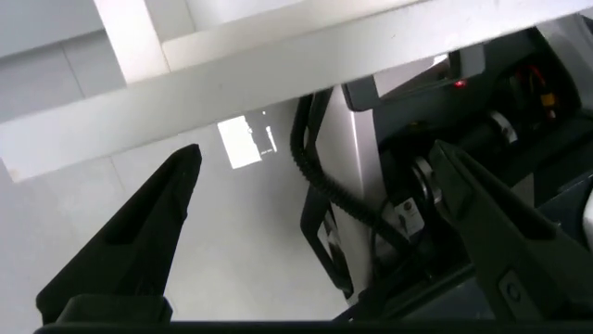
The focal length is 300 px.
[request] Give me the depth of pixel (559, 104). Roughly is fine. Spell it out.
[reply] forty-four centimetres
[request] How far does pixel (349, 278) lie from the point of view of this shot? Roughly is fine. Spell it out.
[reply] forty-seven centimetres
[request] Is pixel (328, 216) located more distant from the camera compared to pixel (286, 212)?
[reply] no
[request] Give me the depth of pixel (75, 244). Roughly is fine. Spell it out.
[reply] sixty-one centimetres
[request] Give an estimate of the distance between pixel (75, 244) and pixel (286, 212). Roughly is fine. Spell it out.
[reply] forty-three centimetres
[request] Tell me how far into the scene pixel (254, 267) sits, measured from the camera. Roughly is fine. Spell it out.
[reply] sixty-five centimetres
